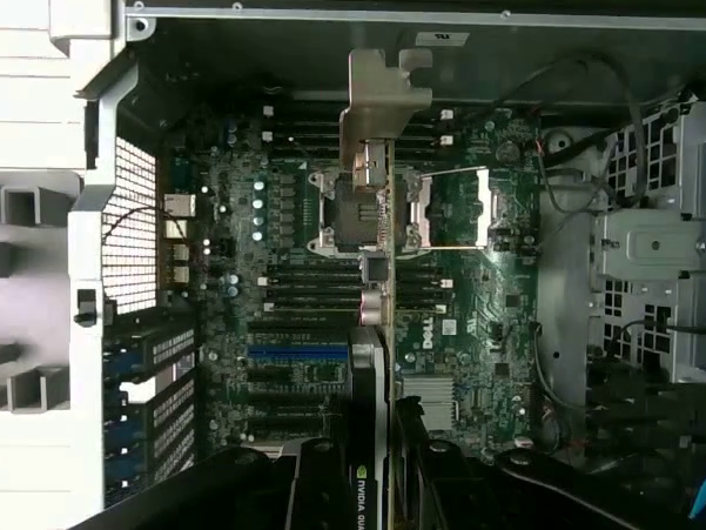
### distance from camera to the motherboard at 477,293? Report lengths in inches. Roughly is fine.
16 inches

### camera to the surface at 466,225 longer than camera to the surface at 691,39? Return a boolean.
True

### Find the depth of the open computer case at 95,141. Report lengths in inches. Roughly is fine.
10 inches

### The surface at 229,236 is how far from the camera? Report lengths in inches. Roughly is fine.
15 inches

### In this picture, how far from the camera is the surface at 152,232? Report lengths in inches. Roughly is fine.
13 inches

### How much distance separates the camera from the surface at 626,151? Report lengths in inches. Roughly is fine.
15 inches

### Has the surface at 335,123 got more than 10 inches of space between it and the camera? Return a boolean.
True

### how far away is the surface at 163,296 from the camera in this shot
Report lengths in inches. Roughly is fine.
14 inches

